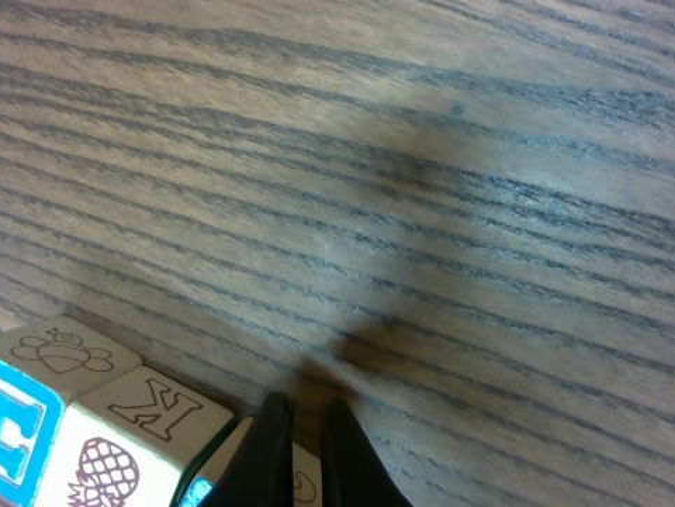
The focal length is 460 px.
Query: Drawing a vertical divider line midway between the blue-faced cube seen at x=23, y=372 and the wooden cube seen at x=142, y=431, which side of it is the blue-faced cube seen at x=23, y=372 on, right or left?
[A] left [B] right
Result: A
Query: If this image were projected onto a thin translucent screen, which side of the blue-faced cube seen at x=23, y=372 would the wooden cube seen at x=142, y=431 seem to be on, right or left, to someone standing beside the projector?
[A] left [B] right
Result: B
